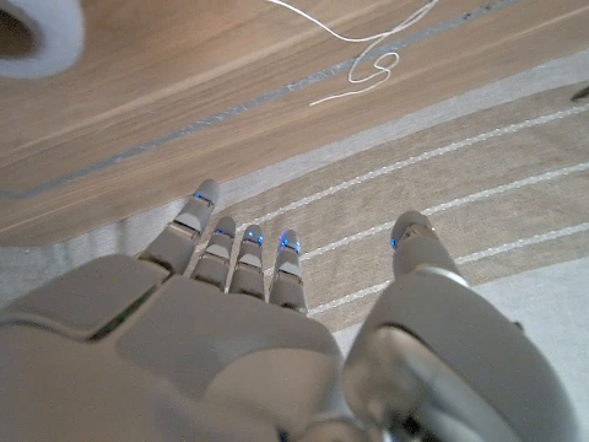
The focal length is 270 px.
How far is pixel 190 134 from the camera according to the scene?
37.8 cm

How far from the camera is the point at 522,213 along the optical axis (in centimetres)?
57.9

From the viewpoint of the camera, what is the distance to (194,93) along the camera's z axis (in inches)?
11.92

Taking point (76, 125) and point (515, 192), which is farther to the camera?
point (515, 192)

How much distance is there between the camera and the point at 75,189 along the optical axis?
1.310 ft

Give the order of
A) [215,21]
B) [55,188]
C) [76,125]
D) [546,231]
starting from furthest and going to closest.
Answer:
[546,231]
[55,188]
[76,125]
[215,21]

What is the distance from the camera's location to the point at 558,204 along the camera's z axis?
1.895 ft

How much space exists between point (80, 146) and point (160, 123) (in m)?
0.099

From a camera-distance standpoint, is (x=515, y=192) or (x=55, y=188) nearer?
(x=55, y=188)

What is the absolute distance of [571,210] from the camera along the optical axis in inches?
22.64

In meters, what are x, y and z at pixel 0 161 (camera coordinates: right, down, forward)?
(-0.335, -0.063, 0.279)

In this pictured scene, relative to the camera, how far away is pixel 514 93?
0.617 metres

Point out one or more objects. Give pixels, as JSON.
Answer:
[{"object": "string", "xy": [360, 55]}]

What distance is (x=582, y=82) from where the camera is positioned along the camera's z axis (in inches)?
24.11

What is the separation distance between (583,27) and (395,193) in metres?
0.389

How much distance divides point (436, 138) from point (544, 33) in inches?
7.90

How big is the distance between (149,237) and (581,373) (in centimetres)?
88.7

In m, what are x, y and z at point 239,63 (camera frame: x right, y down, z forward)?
(-0.059, -0.153, 0.286)
